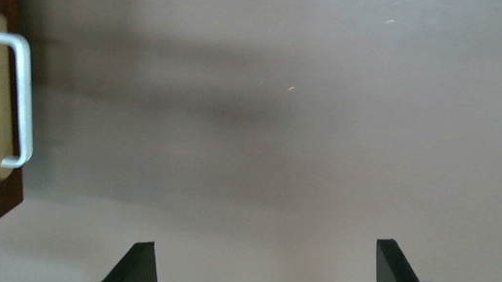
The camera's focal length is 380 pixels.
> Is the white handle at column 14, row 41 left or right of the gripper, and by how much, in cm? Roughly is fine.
31 to the left
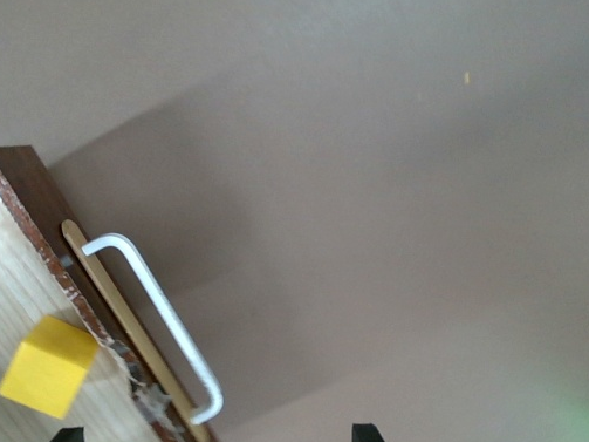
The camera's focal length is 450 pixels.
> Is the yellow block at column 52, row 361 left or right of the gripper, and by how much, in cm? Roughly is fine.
12 to the left
